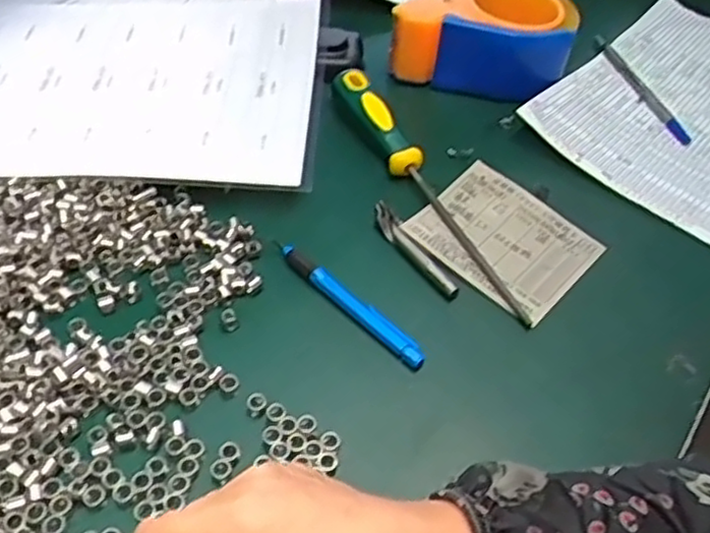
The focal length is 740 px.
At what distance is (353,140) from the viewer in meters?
0.554

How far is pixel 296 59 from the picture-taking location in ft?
1.914

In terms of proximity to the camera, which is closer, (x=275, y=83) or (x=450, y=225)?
(x=450, y=225)

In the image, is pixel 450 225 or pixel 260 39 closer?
pixel 450 225

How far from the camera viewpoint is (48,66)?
1.894 feet

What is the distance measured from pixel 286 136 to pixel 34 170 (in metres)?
0.174

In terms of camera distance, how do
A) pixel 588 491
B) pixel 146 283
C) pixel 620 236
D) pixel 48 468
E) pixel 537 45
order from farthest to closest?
pixel 537 45 → pixel 620 236 → pixel 146 283 → pixel 48 468 → pixel 588 491

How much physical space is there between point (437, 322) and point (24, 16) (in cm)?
44.8

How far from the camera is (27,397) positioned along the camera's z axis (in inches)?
15.74

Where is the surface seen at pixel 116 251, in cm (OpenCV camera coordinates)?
(-15.3, -0.9, 47.2)

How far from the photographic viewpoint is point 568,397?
1.466 feet

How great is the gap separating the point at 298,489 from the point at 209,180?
27.0 centimetres

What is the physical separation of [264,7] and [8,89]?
214mm

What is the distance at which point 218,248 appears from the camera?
478mm

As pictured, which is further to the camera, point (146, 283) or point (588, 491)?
point (146, 283)

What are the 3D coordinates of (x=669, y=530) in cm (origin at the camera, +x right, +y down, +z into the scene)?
(13.3, 11.1, 31.0)

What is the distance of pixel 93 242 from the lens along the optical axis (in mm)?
473

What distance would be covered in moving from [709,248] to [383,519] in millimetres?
342

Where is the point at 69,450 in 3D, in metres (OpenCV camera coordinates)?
(-0.149, 0.096, 0.383)

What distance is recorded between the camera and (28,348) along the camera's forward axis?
0.421 meters

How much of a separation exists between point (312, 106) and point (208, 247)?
148mm

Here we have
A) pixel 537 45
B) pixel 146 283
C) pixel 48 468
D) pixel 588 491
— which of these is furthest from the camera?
pixel 537 45

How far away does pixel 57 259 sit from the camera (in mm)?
461
